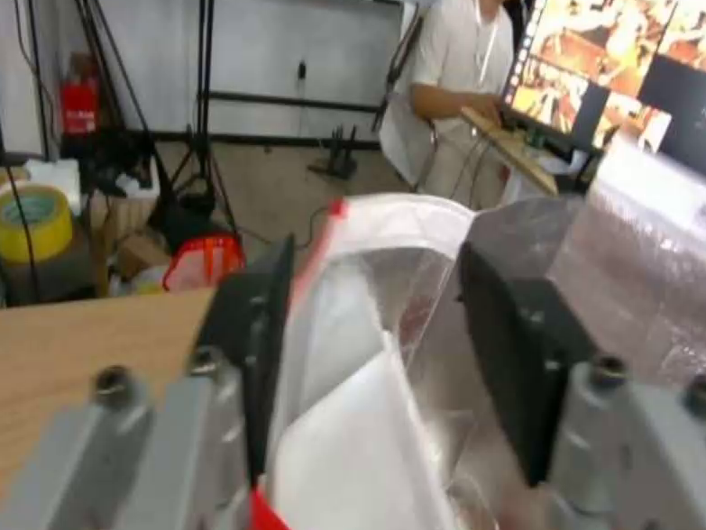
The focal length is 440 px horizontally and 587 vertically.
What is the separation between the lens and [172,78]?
8.266ft

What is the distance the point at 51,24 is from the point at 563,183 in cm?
223.5

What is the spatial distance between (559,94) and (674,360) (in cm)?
107.7

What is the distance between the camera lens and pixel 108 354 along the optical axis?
1.661ft

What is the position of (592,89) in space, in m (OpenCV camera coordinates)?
(0.649, -0.356, 1.200)

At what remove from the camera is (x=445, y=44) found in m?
1.835

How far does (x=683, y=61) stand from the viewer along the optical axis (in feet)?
3.730

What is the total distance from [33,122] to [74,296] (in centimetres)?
98.6

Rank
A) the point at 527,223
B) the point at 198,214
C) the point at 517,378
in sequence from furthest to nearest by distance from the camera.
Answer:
the point at 198,214 → the point at 527,223 → the point at 517,378

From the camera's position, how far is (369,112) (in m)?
3.195

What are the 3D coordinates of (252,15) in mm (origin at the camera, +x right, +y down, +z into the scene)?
(-589, -1093, 2560)

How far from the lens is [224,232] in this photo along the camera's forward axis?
1936 mm

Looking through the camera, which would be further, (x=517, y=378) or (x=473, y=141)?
(x=473, y=141)

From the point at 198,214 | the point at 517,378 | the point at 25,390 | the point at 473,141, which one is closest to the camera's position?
the point at 517,378

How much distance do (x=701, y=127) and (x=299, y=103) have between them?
2242 mm

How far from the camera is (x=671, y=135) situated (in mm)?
1181

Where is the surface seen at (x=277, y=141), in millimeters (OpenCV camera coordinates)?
(-516, -632, 2997)

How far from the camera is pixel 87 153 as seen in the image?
76.12 inches

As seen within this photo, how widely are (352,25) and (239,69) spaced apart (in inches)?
30.07

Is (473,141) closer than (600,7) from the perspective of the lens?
No

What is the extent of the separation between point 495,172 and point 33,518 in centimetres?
158.1

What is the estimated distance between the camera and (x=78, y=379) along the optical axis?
47.4 centimetres

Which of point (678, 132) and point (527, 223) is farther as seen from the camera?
point (678, 132)
